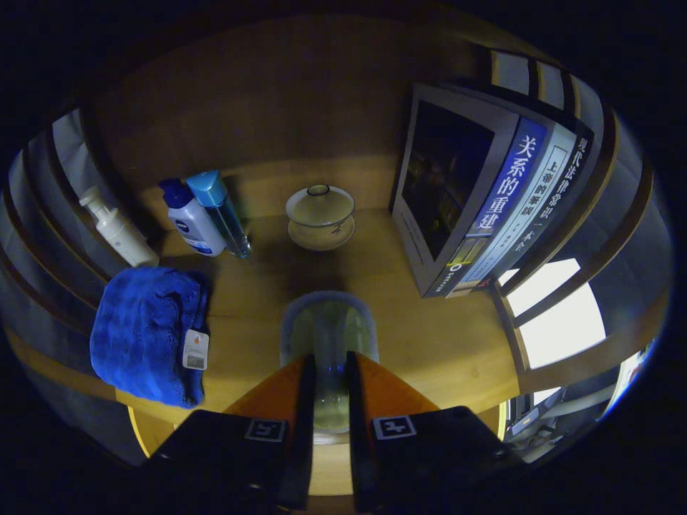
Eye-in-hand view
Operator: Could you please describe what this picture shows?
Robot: A gripper reaches toward a wooden surface holding a blue towel, some toiletry bottles, a lidded tea bowl and a row of books with Chinese titles.
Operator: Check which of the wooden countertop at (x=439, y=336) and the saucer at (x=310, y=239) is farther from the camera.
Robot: the saucer
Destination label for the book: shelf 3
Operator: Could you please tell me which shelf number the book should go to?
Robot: The book should go to shelf 3.
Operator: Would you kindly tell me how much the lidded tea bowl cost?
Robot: I'm afraid the photo can't tell me what the tea bowl cost.
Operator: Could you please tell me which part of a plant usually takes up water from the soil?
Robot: The roots
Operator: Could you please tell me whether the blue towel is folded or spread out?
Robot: Folded
